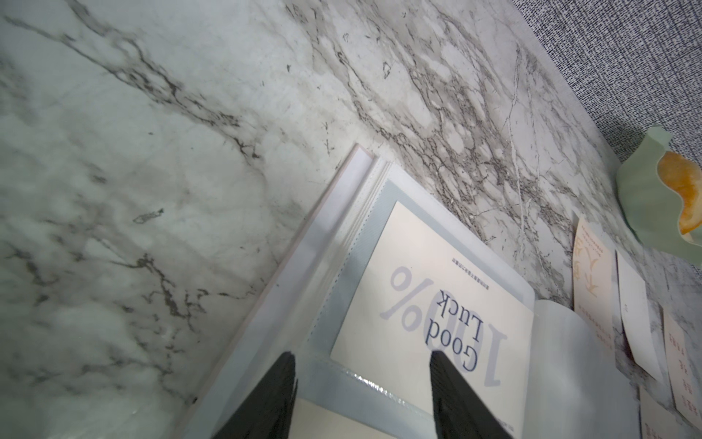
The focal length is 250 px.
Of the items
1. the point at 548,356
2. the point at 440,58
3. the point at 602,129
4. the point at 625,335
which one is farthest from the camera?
the point at 602,129

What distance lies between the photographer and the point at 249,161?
0.13 m

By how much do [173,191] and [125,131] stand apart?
0.03 metres

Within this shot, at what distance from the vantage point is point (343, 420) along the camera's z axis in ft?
0.36

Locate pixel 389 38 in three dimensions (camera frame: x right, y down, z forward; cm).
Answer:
(2.5, -14.6, 20.7)

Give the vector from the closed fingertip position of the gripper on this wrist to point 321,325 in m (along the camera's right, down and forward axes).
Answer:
(-0.018, -0.005, 0.021)

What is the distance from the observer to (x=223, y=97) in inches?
5.00

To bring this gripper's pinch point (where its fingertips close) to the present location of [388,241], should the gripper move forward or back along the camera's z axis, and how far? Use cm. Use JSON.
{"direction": "forward", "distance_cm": 5.0}

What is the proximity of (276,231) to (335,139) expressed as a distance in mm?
68

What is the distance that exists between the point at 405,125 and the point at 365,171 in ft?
0.20

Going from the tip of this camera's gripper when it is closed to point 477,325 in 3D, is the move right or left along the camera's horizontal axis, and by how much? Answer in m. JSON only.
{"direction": "right", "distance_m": 0.078}

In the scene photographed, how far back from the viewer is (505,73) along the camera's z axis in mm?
306

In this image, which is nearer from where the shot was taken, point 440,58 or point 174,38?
point 174,38

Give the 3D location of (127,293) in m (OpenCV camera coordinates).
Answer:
(-0.087, 0.025, 0.092)

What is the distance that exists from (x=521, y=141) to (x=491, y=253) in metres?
0.17

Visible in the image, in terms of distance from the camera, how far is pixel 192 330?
0.10 meters

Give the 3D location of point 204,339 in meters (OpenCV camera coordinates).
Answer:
(-0.063, 0.044, 0.100)

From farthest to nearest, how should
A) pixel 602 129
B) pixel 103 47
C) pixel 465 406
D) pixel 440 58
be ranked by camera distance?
pixel 602 129, pixel 440 58, pixel 103 47, pixel 465 406

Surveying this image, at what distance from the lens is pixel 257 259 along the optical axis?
11.8 cm

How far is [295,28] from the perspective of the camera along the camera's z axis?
160 millimetres

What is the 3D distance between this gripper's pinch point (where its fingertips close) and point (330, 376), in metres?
0.03

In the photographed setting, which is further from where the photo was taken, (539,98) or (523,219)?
(539,98)

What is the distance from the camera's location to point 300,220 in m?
0.13

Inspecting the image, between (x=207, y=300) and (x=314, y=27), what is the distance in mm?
173

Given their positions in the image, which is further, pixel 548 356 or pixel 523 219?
pixel 523 219

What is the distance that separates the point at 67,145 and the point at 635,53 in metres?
0.67

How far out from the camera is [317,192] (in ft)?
0.47
